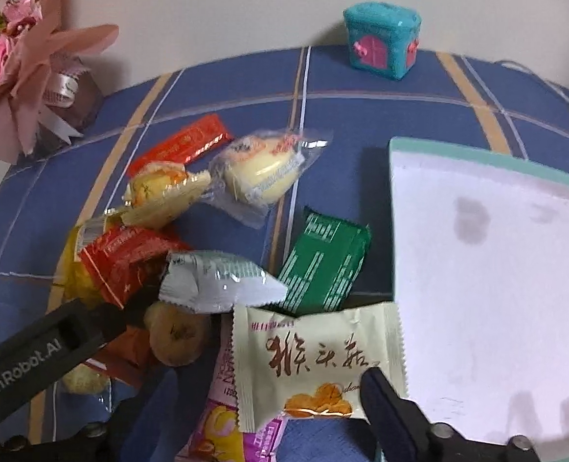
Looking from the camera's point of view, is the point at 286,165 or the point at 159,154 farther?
the point at 159,154

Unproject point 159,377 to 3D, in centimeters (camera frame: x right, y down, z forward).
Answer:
(-4.3, 4.9, 8.8)

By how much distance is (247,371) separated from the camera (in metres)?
0.131

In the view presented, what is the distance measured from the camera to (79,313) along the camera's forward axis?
0.086 meters

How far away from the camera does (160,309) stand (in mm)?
164

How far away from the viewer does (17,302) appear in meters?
0.242

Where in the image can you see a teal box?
(381, 39)

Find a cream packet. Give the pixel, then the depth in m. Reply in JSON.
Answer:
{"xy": [318, 364], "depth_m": 0.126}

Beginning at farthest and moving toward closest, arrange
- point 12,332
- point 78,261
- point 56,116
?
1. point 56,116
2. point 12,332
3. point 78,261

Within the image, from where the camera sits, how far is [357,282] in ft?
0.638

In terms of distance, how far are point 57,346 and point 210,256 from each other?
100 mm

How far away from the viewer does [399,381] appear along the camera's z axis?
120 millimetres

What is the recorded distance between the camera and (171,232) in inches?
8.90

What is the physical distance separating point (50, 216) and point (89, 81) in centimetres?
27.3

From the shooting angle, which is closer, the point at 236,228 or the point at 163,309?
the point at 163,309

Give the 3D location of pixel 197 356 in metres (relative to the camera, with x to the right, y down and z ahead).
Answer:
(-0.056, 0.080, 0.176)

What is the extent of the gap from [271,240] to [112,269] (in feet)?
0.379

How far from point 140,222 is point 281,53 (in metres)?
0.341

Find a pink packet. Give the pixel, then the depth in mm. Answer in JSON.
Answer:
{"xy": [230, 427], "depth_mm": 126}

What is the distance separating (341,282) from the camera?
0.170 m

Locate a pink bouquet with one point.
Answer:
(0, 71)
